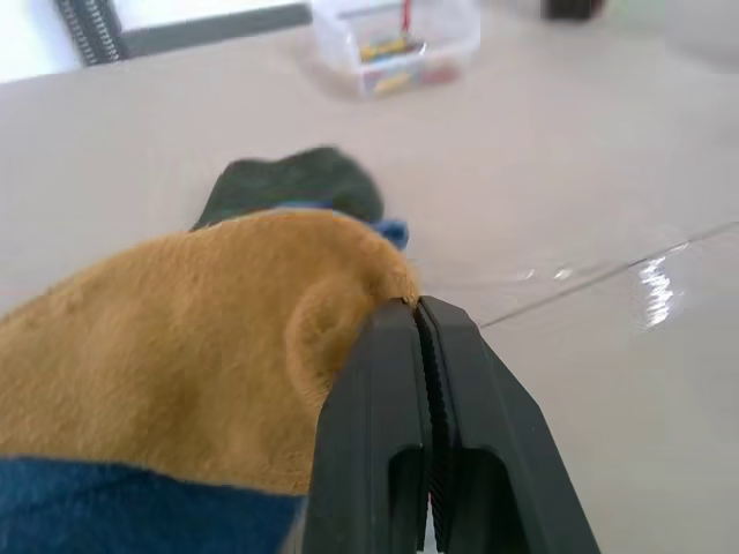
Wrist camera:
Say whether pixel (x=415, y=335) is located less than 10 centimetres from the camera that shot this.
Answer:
Yes
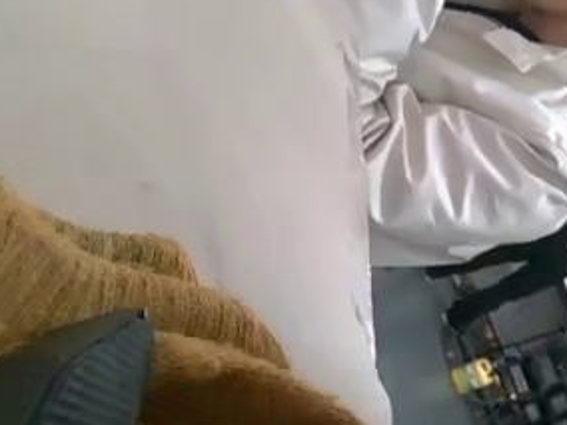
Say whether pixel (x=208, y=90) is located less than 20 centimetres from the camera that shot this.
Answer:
No
